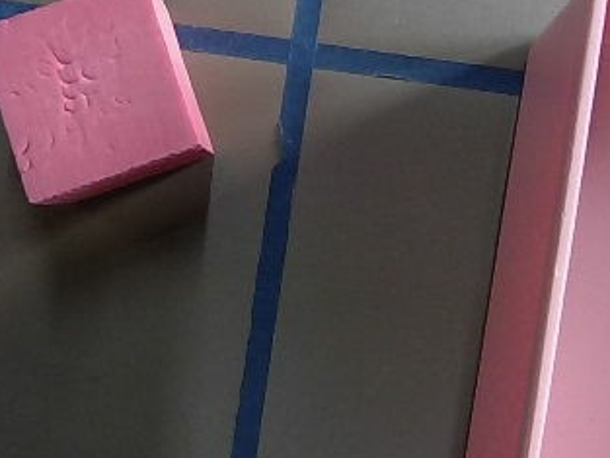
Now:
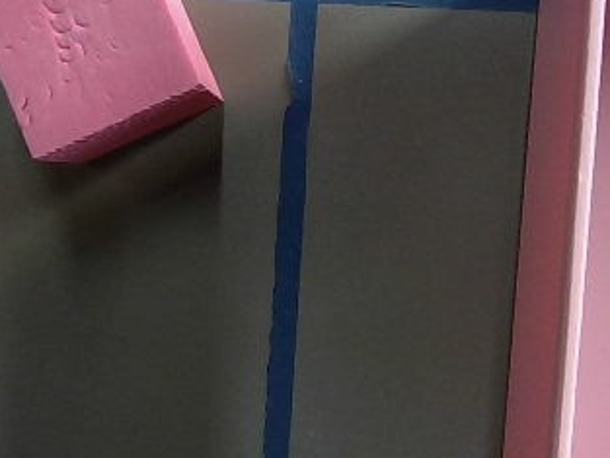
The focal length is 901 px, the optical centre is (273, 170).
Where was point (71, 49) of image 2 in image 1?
[76, 100]
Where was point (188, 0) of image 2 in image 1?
[187, 56]
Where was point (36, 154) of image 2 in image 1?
[32, 199]
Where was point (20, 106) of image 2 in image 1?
[21, 150]
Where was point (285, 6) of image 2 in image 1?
[281, 68]
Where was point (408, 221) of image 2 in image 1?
[383, 285]
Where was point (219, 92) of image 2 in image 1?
[211, 147]
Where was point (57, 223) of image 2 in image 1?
[41, 259]
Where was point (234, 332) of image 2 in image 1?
[207, 380]
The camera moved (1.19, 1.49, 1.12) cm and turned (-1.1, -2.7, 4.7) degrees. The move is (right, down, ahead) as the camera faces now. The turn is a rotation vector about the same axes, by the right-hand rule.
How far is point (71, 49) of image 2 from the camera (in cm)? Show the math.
In image 1: (76, 100)
Lens distortion: small
Without the rotation = (76, 100) rotated by (1.1, 2.7, -4.7) degrees = (114, 98)
Parallax in y = 98 - 49 = 49 px
Pixels from centre = 98 - 170 = -72 px
Depth = (focal length × move down - pixels from centre × move ahead) / parallax = (901 × 1.49 - (-72) × 1.12) / 49 = (1342.49 - (-80.64)) / 49 = 1423.13 / 49 = 29.0 cm
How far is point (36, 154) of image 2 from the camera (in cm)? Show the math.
In image 1: (32, 199)
Lens distortion: small
Without the rotation = (32, 199) rotated by (1.1, 2.7, -4.7) degrees = (79, 199)
Parallax in y = 199 - 154 = 45 px
Pixels from centre = 199 - 170 = 29 px
Depth = (focal length × move down - pixels from centre × move ahead) / parallax = (901 × 1.49 - 29 × 1.12) / 45 = (1342.49 - 32.48) / 45 = 1310.01 / 45 = 29.1 cm
